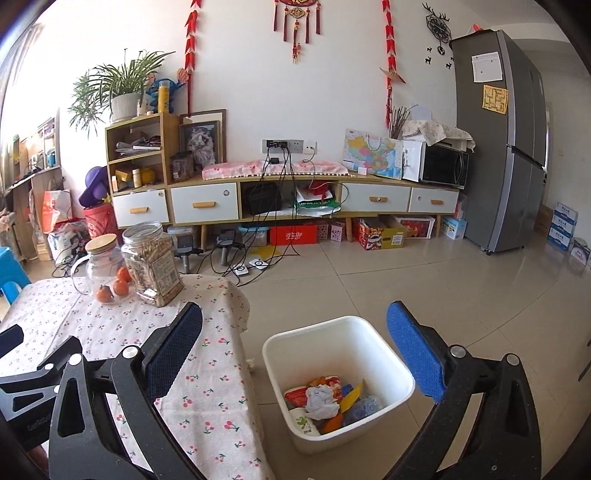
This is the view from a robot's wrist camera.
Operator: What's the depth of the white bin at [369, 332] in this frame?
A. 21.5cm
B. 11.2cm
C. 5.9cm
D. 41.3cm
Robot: D
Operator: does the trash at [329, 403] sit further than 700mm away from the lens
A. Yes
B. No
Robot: B
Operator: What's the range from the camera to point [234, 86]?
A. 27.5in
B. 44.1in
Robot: B
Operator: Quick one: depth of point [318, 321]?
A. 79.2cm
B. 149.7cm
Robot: A
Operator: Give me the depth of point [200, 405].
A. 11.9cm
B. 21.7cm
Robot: B
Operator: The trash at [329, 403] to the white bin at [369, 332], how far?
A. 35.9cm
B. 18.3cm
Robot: B
